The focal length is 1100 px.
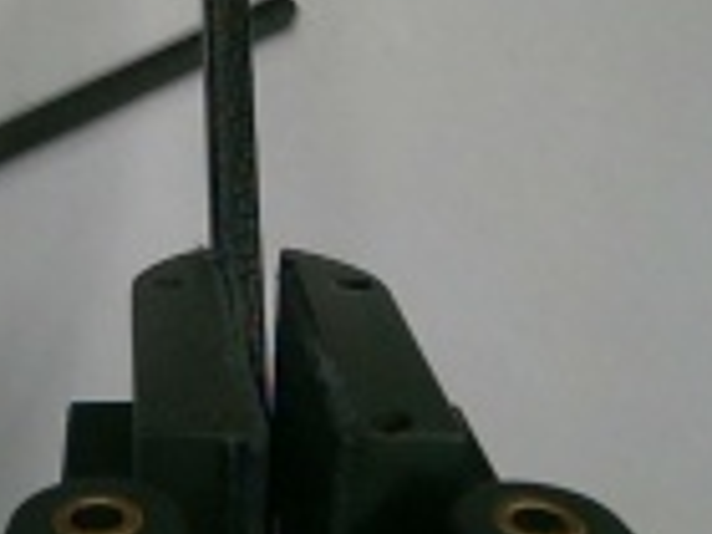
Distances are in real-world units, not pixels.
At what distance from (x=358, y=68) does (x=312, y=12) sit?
0.58 inches

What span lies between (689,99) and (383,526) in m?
0.17

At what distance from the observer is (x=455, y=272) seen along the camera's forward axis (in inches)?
7.40

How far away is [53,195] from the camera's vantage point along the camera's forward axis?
0.564ft

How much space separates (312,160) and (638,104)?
67 mm

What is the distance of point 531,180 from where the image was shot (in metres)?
0.20

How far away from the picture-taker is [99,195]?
174mm

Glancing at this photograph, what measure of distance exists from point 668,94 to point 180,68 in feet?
0.31

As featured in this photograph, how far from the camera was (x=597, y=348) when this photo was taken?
18.9 centimetres

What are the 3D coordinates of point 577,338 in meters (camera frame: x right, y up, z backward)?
(0.035, -0.012, -0.189)

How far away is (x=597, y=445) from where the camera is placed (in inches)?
7.08

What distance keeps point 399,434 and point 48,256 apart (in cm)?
10.4

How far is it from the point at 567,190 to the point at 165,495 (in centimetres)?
14.5

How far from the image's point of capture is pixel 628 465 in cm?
18.0

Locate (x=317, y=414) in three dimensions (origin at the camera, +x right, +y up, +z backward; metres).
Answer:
(-0.003, -0.011, -0.082)

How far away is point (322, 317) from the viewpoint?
9.0cm

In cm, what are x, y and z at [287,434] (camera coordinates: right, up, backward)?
(-0.6, -1.3, -8.8)

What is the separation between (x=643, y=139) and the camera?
0.22 metres
